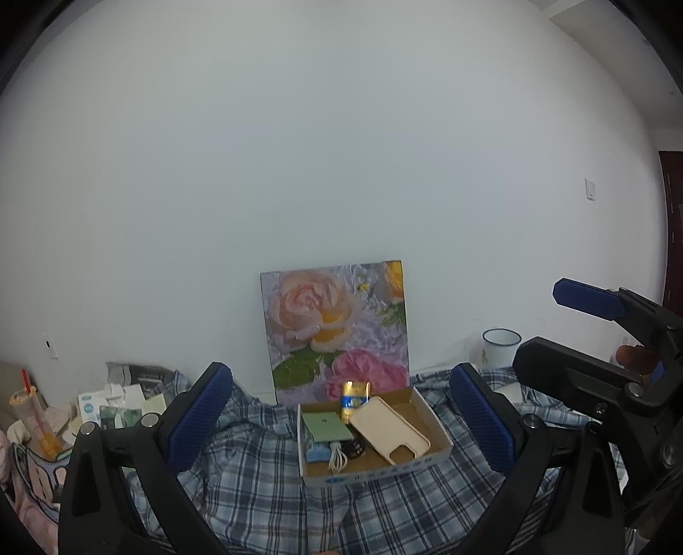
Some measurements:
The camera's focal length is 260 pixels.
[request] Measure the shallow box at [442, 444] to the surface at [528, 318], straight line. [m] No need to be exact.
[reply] Roughly 0.56 meters
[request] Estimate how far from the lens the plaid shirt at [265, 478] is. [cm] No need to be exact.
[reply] Roughly 33 centimeters
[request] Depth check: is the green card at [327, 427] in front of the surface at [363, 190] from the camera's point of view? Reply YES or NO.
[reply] YES
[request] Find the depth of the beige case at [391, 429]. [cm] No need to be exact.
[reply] Roughly 40 centimeters
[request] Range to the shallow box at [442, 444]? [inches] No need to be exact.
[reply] Roughly 14 inches
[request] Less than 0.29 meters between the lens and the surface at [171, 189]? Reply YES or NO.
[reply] NO
